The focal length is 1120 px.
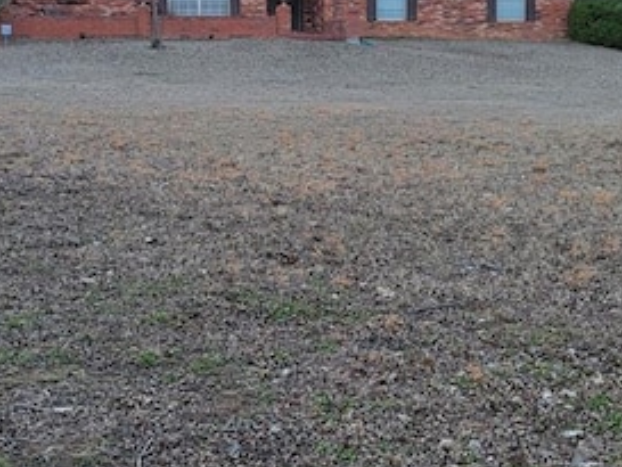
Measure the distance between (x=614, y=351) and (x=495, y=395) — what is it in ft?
2.41

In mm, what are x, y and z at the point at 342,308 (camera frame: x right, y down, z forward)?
(135, 330, 5007)

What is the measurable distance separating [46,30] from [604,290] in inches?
852

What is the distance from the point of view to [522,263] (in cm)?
591

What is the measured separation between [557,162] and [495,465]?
6211mm

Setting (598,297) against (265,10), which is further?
(265,10)

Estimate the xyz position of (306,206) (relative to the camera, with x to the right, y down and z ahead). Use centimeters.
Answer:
(-3, -18, 717)

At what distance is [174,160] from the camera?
8.88 meters

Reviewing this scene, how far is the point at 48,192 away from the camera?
7311 mm

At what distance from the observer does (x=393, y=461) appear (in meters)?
3.45

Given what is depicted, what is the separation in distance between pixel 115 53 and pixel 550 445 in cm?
1928

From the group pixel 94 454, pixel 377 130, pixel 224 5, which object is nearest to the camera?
pixel 94 454

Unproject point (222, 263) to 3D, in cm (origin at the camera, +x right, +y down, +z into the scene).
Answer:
(-45, 15, 568)

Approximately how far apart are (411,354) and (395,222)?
2.43 metres

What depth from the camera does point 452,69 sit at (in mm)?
21235

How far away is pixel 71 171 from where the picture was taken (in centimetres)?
813

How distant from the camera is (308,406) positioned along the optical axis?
3855 mm

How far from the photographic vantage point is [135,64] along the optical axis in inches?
797

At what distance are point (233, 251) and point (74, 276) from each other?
37.4 inches

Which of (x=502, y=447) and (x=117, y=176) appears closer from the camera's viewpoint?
(x=502, y=447)

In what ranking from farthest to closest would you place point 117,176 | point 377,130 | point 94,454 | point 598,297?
point 377,130 > point 117,176 > point 598,297 > point 94,454

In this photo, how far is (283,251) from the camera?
599 cm

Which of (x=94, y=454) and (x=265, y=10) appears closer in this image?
(x=94, y=454)
